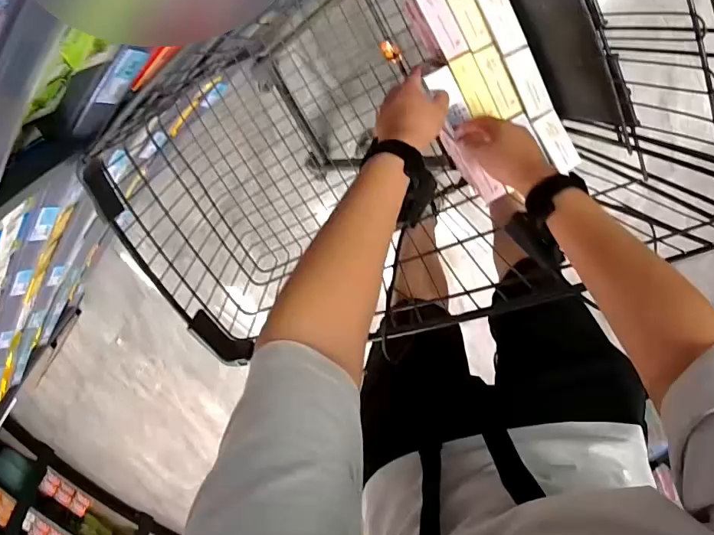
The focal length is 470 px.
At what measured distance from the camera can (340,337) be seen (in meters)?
0.354

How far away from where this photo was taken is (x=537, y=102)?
0.565 m

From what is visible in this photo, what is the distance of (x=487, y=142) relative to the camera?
481 mm

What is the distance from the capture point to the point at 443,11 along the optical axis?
0.522 meters

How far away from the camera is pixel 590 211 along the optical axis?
0.370 metres

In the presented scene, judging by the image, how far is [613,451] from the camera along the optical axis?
489 mm

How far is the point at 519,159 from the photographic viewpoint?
0.454 metres

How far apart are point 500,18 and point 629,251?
36.4 cm

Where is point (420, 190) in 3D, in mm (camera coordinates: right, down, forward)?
(68, -82, 500)

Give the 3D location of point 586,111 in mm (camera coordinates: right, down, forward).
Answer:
(281, -194, 513)

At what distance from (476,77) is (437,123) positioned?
0.121m

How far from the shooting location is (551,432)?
51.8 centimetres

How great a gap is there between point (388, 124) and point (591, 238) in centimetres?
26.9

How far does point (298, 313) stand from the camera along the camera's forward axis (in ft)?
1.161

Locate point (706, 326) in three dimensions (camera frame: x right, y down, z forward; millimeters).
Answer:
(249, 53, 273)
